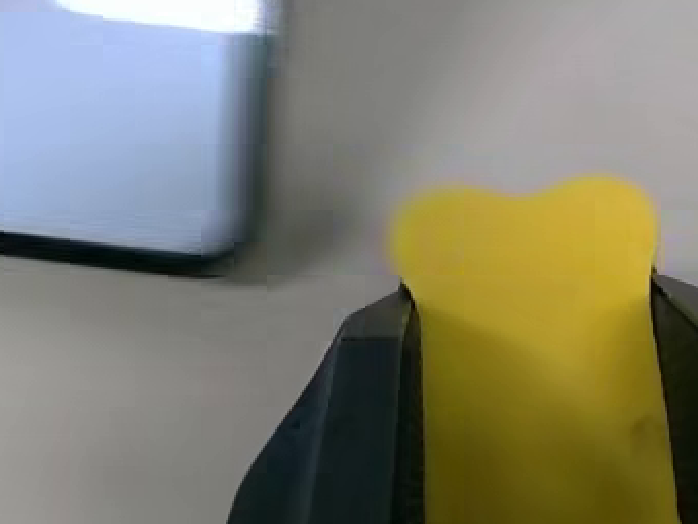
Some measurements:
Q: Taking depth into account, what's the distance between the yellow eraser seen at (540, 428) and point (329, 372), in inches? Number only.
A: 1.0
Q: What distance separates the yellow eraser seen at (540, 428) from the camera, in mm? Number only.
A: 86
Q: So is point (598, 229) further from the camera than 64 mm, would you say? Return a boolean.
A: true
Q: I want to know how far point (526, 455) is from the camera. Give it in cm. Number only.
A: 8.6
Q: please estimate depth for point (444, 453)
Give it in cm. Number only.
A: 8.7
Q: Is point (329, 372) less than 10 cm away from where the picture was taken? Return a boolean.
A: true
